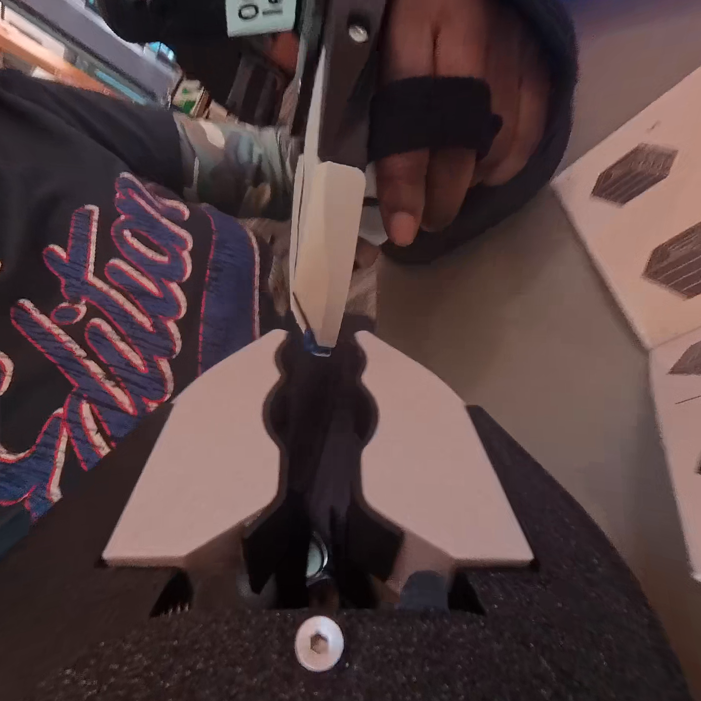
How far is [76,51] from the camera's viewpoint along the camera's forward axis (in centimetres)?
70.9

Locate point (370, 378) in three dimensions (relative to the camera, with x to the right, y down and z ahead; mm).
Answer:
(5, 7, 104)

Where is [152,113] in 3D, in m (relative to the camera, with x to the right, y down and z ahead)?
(-0.161, -0.191, 0.326)

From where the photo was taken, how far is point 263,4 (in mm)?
170

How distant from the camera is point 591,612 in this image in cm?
5.8

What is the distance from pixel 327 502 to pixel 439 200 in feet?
0.626

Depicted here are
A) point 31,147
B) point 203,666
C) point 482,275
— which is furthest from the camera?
point 31,147

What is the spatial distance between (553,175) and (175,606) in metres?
0.228

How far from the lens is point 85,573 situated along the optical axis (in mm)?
58

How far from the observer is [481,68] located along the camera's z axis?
14.1cm

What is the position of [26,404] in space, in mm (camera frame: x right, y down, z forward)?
(-158, 27, 188)

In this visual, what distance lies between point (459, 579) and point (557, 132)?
0.604ft

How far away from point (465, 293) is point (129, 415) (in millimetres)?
189

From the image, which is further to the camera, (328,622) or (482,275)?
(482,275)

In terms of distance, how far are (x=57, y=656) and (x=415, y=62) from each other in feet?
0.546

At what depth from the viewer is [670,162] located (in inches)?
6.42

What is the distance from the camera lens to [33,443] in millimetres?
185

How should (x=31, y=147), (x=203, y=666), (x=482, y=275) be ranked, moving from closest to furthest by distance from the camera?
(x=203, y=666) → (x=482, y=275) → (x=31, y=147)

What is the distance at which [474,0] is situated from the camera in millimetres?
140

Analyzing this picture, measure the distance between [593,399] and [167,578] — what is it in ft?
0.500

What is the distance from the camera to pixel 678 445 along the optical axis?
3.52 inches
